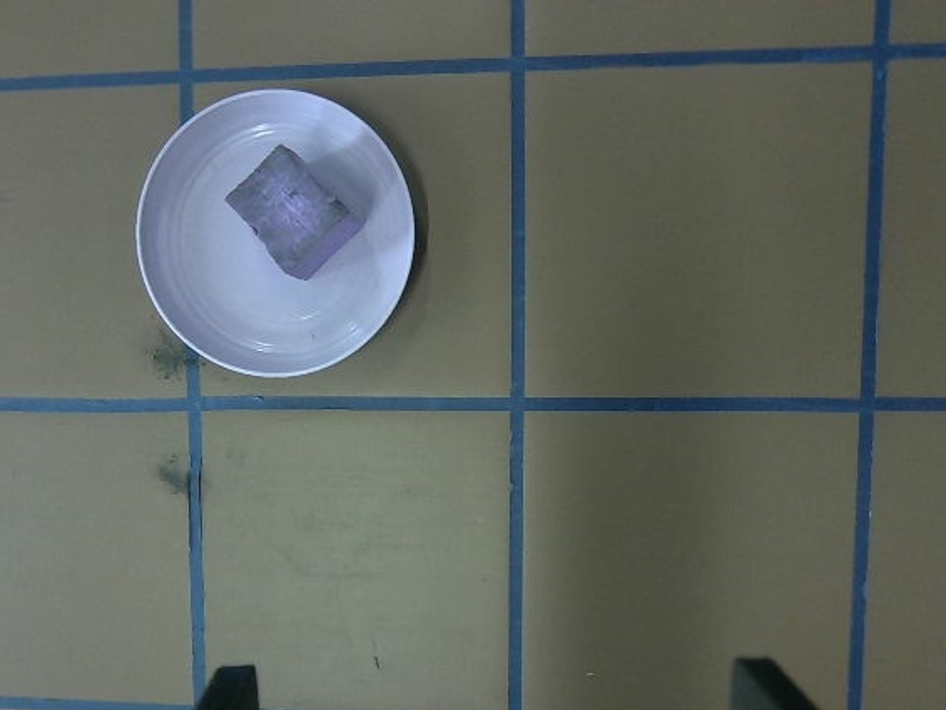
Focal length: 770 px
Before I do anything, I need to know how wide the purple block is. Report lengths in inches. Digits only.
2.8
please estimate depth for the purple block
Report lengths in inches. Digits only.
19.6
